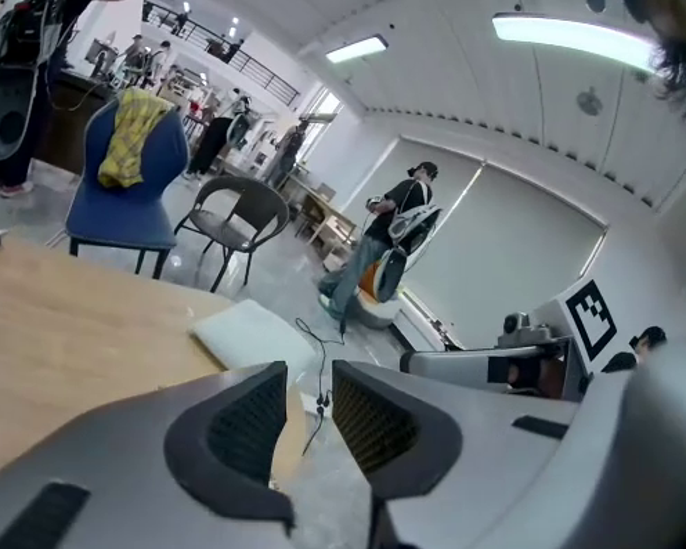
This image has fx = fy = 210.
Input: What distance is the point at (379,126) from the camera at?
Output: 350.4 centimeters
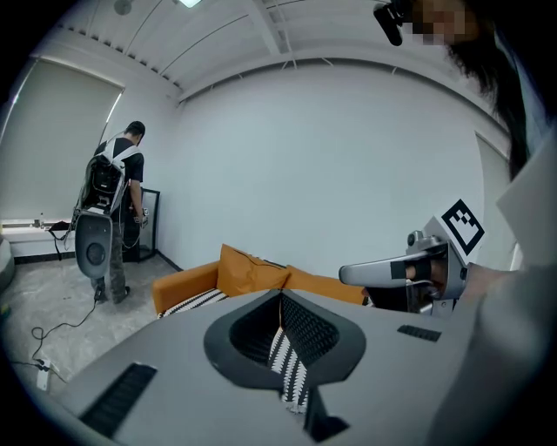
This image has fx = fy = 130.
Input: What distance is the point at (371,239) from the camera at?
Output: 78.8 centimeters
